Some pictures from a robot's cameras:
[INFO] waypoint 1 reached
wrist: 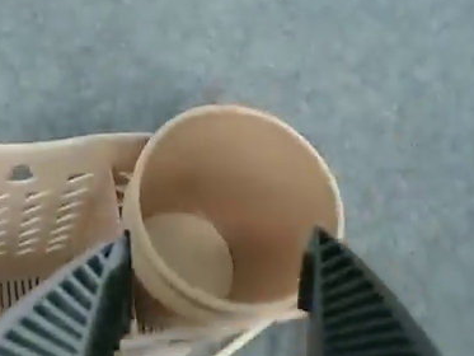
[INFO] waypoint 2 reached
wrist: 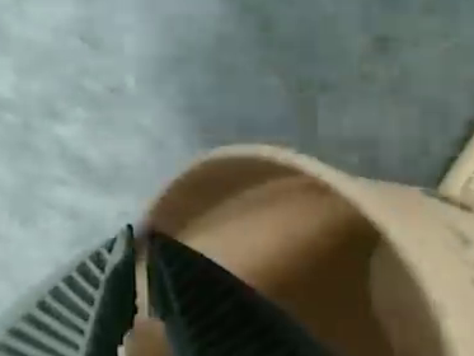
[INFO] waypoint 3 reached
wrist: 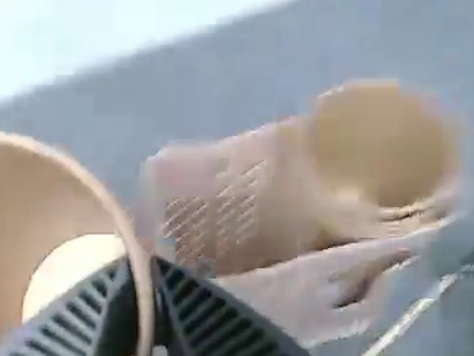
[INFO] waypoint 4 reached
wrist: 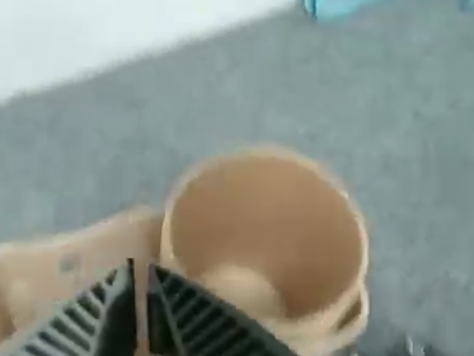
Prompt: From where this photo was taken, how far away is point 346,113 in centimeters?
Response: 49.8 cm

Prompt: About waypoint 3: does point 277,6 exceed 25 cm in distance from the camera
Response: Yes

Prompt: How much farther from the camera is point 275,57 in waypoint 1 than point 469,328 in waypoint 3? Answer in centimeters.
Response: 9.3 cm

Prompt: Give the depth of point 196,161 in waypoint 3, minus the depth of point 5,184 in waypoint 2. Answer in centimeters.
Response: 16.6 cm

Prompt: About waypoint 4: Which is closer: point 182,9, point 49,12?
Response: Point 49,12

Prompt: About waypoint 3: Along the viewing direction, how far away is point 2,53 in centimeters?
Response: 49.7 cm

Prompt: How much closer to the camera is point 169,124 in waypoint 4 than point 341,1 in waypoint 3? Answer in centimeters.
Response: 8.3 cm

